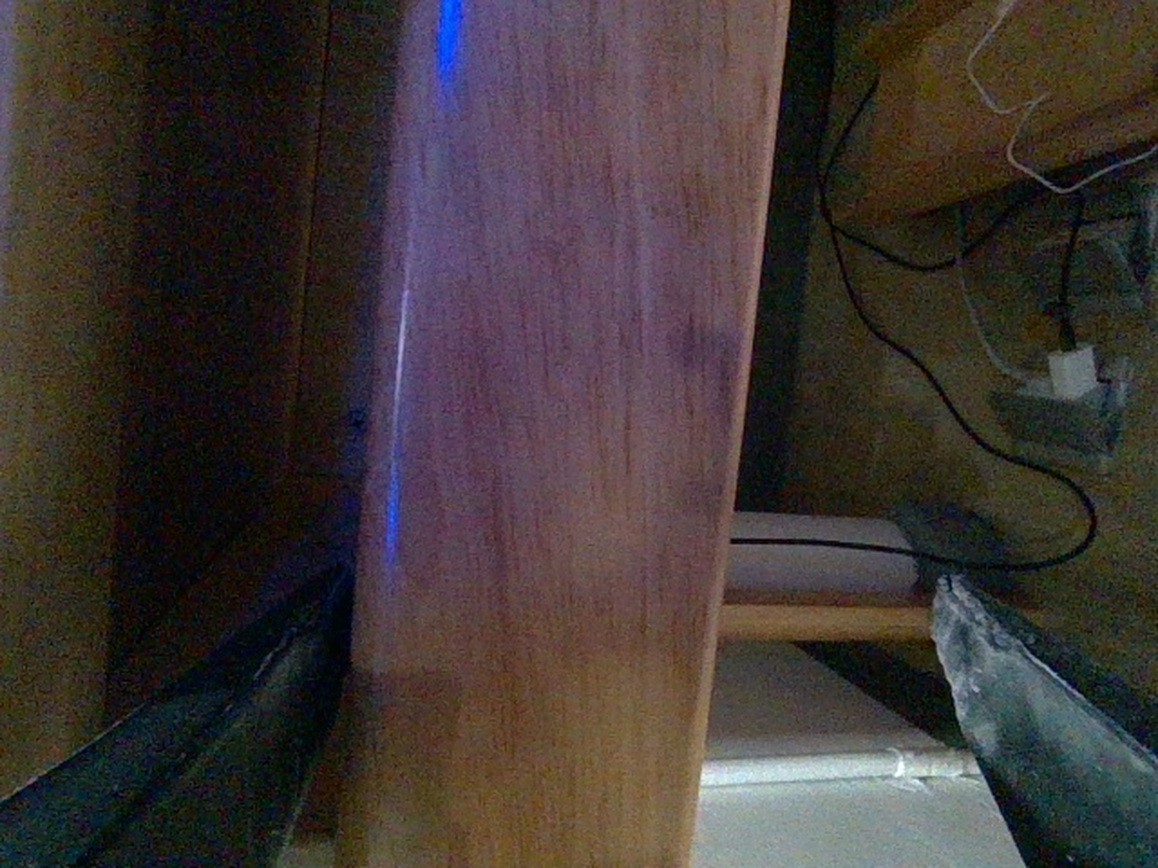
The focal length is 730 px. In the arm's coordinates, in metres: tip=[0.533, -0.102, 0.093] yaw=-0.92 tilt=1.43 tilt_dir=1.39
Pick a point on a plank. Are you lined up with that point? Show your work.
Plank: at (560, 452)
Spot straight below the gripper: (641, 596)
Offset right in the picture ≈ 0.022 m (as if seen from straight overhead; perspective puts the point's pixel left of the landing spot)
Offset up in the picture ≈ 0.014 m
Picture right, in the arm's axes = (cos(yaw), sin(yaw)) = (cos(-0.92), sin(-0.92)) = (0.606, -0.796)
Picture up, in the arm's axes = (-sin(yaw), cos(yaw)) = (0.796, 0.606)
Move = offset right × picture right + offset up × picture up = 0.022 × (0.606, -0.796) + 0.014 × (0.796, 0.606) = (0.024, -0.009) m
Goal = tip + move = (0.533, -0.102) + (0.024, -0.009) = (0.557, -0.111) m
Length of the move = √(0.024² + (-0.009)²) = 0.026 m
Lined up (within 0.02 m)? 0.026 ≥ 0.02, so no
